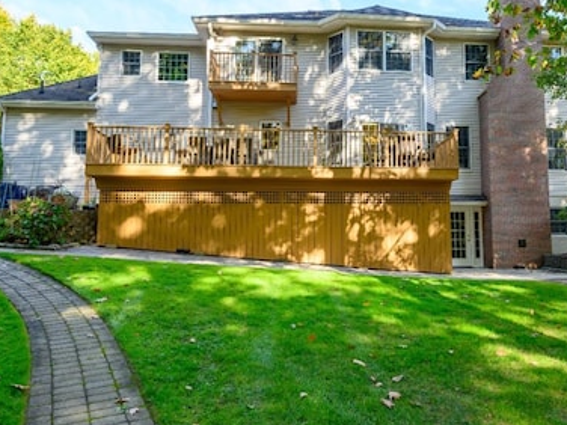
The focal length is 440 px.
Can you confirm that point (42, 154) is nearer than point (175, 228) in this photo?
No

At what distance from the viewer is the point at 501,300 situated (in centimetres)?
802

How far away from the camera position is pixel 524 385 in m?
4.49

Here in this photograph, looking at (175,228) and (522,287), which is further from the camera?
(175,228)

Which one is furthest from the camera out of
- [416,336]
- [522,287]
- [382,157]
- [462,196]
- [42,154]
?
[42,154]

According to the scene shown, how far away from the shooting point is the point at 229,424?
12.6ft

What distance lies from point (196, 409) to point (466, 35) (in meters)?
16.5

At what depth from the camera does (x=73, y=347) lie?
5.63 m

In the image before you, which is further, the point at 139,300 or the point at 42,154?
the point at 42,154

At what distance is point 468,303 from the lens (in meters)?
7.74

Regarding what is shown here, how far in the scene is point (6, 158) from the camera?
1959 cm

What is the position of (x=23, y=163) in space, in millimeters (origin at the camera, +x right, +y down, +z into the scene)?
(-10490, -2126, 19665)

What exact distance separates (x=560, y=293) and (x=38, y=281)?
1011 cm

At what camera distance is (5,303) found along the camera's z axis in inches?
279

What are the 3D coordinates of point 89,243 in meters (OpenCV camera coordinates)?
(-5.56, 0.83, 13.99)

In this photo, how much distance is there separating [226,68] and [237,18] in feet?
6.10

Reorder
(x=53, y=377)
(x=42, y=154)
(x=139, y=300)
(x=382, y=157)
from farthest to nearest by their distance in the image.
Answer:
(x=42, y=154) > (x=382, y=157) > (x=139, y=300) > (x=53, y=377)

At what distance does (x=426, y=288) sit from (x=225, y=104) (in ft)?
36.3

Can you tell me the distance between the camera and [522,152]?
15020 millimetres

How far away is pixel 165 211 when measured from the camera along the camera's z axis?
1348 centimetres

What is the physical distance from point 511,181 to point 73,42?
128 feet

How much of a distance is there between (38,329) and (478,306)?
6623 mm

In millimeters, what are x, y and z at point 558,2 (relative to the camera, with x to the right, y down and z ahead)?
(3118, -2386, 4446)
